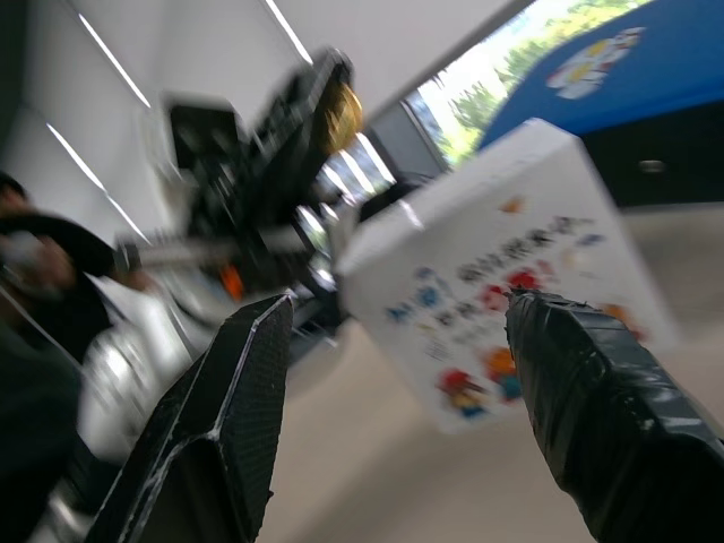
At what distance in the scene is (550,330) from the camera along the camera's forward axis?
8.1 centimetres

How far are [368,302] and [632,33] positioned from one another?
34.2 centimetres

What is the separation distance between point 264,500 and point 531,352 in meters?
0.057

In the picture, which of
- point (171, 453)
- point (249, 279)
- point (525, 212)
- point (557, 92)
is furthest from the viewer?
point (557, 92)

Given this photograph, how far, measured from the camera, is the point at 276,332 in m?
0.089

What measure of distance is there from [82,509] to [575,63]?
536 millimetres

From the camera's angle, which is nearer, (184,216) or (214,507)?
(214,507)

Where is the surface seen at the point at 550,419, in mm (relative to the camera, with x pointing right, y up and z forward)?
(35, -26, 78)

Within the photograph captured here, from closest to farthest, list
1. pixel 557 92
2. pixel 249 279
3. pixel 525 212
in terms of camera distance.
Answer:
pixel 249 279 → pixel 525 212 → pixel 557 92

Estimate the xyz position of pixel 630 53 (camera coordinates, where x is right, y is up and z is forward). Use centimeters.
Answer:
(23.1, 18.4, 36.6)

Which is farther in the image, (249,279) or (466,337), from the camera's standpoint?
(466,337)

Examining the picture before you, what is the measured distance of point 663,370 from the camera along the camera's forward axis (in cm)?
6.4

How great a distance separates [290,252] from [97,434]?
16.9 centimetres

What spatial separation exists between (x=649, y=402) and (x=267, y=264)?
0.462ft

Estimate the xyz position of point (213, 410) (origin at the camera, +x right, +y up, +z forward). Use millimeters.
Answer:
(-20, -19, 62)

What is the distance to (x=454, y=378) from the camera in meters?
0.288

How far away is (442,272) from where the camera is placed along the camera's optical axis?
264 mm

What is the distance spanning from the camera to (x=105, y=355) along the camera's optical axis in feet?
0.820

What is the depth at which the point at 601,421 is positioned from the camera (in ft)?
0.211

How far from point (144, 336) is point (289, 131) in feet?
0.486

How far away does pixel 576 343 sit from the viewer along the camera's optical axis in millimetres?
72

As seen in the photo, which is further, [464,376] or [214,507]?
[464,376]

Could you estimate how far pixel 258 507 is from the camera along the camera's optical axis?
0.072 m
